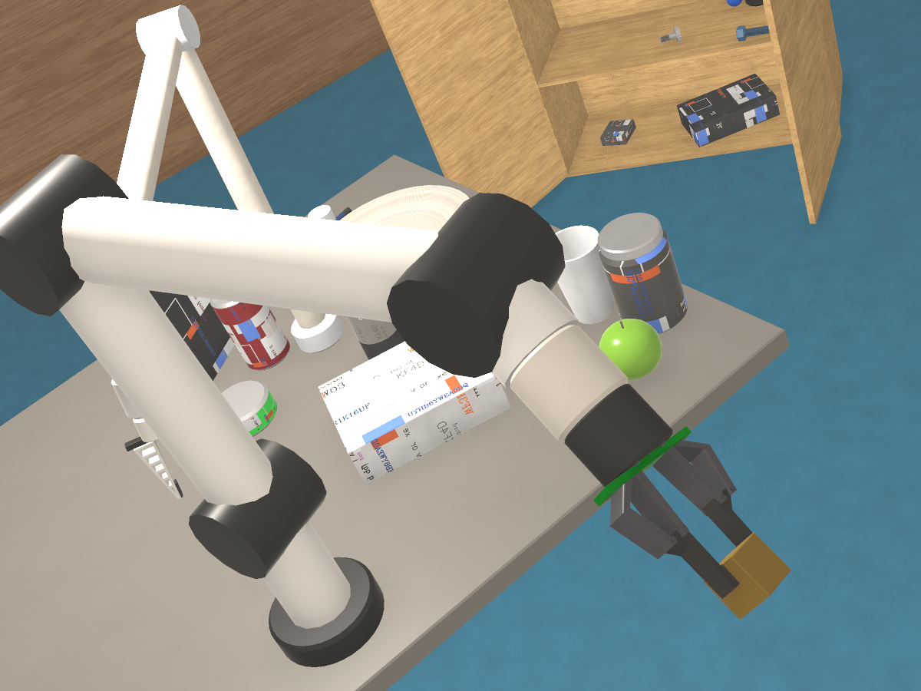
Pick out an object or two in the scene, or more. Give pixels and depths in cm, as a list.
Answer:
- jar (642, 271): 138.3 cm
- box (405, 408): 141.4 cm

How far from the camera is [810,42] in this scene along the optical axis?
270.8 cm

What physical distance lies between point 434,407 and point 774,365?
125.5cm

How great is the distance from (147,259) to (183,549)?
617 mm

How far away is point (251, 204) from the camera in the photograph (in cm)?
154.1

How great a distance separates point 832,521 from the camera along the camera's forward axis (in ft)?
6.945

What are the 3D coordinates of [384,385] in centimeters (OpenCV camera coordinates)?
(-9.1, 4.9, 146.2)

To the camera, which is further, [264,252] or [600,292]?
[600,292]

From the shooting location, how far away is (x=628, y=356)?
4.453 ft

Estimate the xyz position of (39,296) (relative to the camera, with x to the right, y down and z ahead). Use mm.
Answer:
(-339, -39, 972)

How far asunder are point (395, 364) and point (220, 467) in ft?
1.382

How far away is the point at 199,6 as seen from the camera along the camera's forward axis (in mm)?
3978

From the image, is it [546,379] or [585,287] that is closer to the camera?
[546,379]

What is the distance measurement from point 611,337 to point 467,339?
559 millimetres

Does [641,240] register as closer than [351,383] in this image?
Yes

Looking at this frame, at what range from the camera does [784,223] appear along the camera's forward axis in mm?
2800

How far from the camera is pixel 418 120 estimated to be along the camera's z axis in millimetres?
3844

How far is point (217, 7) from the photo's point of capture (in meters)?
4.006
